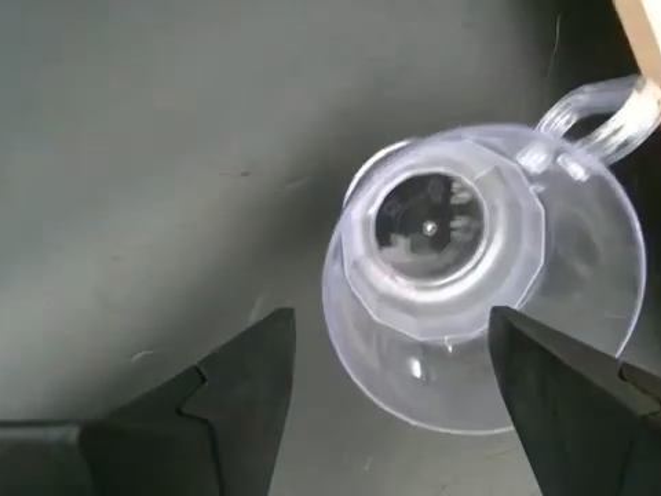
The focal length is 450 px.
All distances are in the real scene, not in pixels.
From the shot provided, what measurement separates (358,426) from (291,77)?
15.5 centimetres

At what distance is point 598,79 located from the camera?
0.169 m

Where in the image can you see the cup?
(482, 276)

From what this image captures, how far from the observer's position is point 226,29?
16.8 centimetres

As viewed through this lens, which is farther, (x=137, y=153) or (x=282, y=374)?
(x=137, y=153)

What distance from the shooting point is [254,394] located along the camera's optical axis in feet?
0.243

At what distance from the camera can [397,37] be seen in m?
0.168

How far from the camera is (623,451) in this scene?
59mm

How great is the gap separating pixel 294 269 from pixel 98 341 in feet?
0.300

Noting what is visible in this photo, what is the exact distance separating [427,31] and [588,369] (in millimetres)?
141

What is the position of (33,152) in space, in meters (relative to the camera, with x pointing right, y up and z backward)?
(-0.116, 0.037, -0.180)

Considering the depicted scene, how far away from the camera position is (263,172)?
181 millimetres

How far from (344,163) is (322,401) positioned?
10.8 cm

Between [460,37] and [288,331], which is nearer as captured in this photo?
[288,331]

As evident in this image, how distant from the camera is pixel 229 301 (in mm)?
194

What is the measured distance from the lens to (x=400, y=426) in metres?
0.206

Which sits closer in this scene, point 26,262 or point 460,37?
point 460,37

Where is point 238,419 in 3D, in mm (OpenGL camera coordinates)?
(-14, -26, -68)
